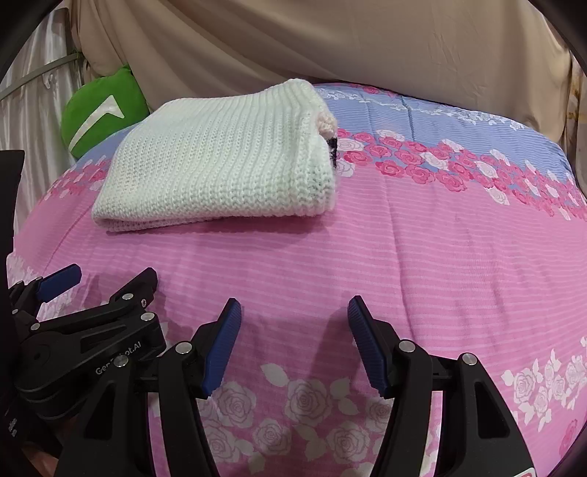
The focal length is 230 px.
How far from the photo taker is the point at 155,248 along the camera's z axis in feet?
0.53

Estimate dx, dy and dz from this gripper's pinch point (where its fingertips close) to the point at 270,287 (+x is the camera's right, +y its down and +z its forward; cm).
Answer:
(-1.6, -1.1, 0.5)

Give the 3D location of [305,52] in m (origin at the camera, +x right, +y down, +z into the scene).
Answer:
(0.020, -0.399, 0.344)

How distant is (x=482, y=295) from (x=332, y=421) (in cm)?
12.5

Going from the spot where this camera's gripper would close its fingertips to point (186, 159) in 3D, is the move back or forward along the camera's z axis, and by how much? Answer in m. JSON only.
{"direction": "forward", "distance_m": 0.027}

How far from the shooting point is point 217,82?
43.9cm

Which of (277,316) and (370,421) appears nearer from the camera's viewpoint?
(370,421)

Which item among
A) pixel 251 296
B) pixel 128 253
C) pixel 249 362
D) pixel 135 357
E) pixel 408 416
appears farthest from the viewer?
pixel 128 253

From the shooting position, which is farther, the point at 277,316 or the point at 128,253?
the point at 128,253

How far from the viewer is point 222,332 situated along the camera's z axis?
87 millimetres

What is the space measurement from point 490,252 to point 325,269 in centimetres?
13.9

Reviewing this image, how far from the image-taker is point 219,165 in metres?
0.15

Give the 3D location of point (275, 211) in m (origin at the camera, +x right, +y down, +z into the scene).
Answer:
(-0.013, -0.021, 0.142)

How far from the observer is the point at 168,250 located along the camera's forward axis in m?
0.16

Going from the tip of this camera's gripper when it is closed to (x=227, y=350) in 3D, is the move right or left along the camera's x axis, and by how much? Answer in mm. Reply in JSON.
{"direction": "left", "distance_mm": 31}

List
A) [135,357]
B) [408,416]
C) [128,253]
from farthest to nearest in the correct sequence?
1. [128,253]
2. [135,357]
3. [408,416]

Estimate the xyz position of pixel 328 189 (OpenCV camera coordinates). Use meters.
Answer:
(0.020, -0.033, 0.131)

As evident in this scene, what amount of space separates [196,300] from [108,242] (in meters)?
0.14

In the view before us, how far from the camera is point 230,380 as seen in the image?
0.10 metres

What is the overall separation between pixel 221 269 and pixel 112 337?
0.279ft

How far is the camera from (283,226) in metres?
0.16

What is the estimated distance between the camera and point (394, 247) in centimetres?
14.7

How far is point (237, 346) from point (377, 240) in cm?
11.3

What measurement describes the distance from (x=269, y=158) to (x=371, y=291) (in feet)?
0.35

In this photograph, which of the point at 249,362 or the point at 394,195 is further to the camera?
the point at 394,195

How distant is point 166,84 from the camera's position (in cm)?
43.0

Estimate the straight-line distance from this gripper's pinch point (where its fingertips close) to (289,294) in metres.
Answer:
0.009
